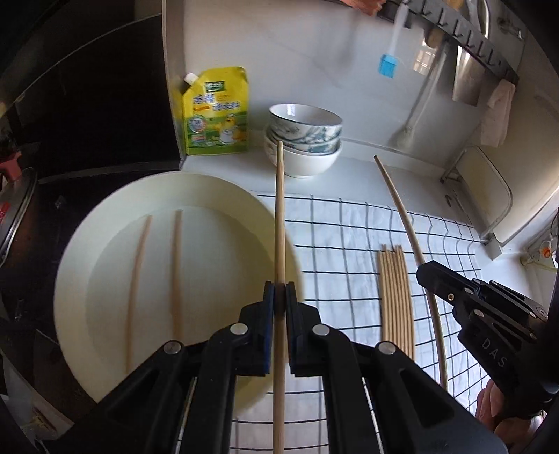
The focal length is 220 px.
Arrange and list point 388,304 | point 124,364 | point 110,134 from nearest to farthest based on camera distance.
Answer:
point 124,364
point 388,304
point 110,134

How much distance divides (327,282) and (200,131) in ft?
1.129

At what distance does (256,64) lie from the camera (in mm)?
284

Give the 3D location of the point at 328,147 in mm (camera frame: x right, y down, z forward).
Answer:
(75, -132, 301)

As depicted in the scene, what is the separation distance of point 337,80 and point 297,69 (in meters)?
0.075

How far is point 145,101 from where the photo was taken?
247mm

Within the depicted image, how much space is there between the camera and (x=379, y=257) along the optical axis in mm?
301

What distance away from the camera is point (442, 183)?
466 mm

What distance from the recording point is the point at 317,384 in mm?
197

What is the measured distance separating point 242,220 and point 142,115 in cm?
26.1

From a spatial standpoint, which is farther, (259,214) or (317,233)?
(317,233)

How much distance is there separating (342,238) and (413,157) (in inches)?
13.04

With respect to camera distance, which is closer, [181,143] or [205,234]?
[205,234]

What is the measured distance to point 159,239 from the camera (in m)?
0.249

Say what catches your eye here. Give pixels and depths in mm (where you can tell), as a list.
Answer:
- big white bowl (115,217): 231 mm
- yellow refill pouch (215,111): 338 mm
- metal rack (489,195)

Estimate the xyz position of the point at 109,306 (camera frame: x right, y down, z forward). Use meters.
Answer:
(-0.207, 0.088, 0.189)

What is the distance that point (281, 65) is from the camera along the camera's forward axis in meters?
0.287

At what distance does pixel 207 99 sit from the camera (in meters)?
0.318
